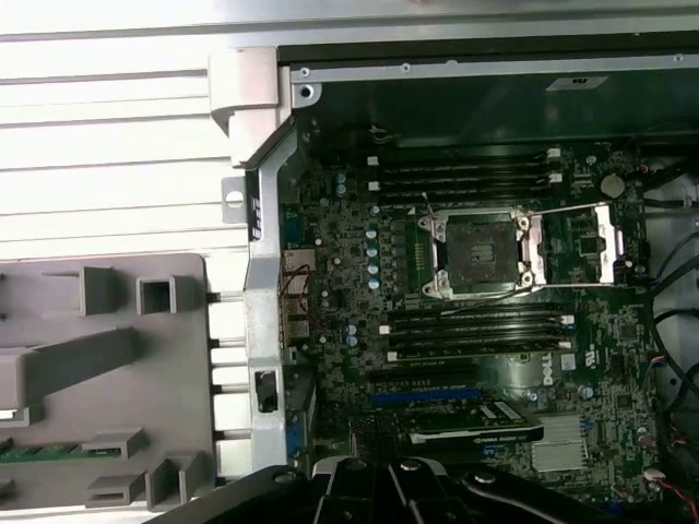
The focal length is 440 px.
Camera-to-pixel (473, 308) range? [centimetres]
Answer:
35.7
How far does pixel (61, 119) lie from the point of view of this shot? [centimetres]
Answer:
37.8
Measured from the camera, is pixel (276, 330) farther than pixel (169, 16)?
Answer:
no
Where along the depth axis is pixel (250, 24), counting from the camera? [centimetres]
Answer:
38.3
